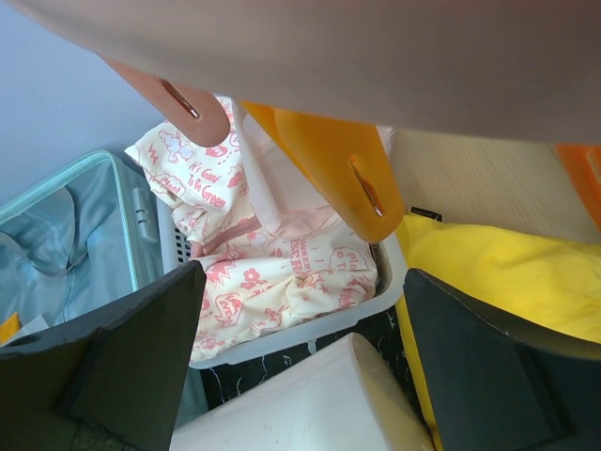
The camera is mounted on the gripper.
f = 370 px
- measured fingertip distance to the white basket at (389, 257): 22.3 cm
